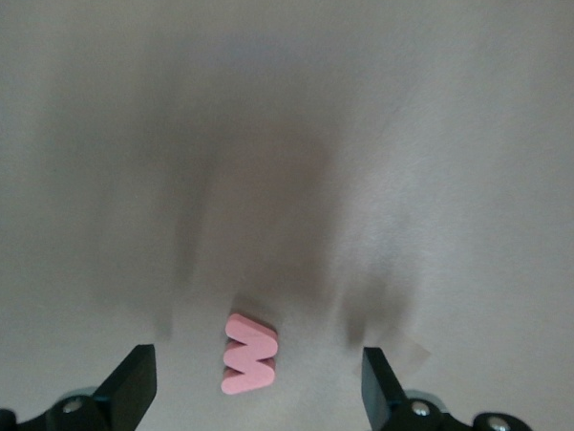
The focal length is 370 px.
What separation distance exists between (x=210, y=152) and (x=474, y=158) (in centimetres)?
11.5

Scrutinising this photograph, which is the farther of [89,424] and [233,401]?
[233,401]

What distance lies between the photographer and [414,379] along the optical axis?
17.2 cm

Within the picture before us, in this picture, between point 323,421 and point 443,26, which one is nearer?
point 443,26

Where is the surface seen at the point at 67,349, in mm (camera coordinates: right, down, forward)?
(-106, 64, 175)

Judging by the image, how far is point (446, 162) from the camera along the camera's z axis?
0.529ft

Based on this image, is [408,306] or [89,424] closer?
[89,424]

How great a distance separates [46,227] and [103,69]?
76 millimetres

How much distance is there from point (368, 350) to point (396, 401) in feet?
0.102

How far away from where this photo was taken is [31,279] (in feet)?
0.562

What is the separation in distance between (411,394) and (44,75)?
221mm

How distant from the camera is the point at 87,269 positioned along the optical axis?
0.170 metres

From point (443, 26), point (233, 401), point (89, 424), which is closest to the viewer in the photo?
point (89, 424)

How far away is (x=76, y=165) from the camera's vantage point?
6.50 inches

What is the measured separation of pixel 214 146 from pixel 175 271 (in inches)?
2.35

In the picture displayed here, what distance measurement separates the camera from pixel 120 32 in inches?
6.24

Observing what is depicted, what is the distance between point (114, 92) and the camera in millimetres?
161

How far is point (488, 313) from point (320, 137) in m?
0.112

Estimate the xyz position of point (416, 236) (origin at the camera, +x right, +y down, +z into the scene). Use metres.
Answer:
(0.058, 0.009, 0.165)

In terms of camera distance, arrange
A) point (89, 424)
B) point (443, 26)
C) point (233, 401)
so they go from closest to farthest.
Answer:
point (89, 424), point (443, 26), point (233, 401)

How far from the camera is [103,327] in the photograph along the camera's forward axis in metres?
0.173

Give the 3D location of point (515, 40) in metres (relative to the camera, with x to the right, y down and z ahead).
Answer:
(0.096, -0.073, 0.155)

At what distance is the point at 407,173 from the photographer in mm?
162
